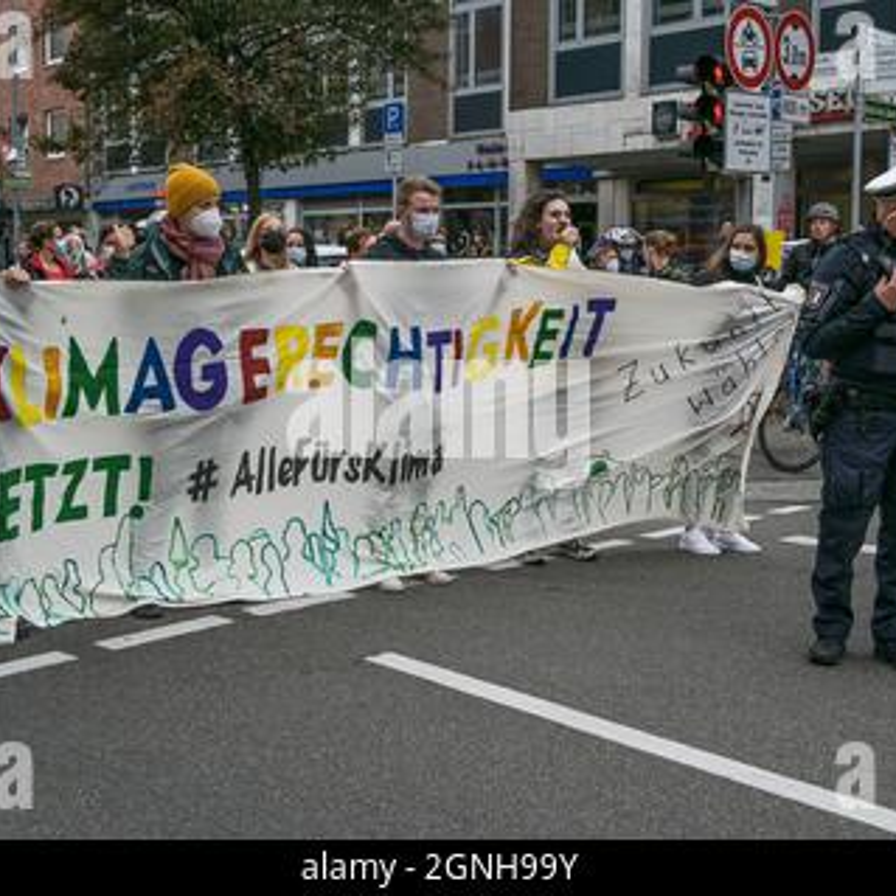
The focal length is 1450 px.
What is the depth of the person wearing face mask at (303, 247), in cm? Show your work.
Edge pixels: (301, 228), (301, 267)
Physical span: about 34.4 cm
Span in the image = 267 - 228 = 39 px
Distance from the camera = focal length * physical span / span in the image = 1450 * 34.4 / 39 = 1279.0 cm
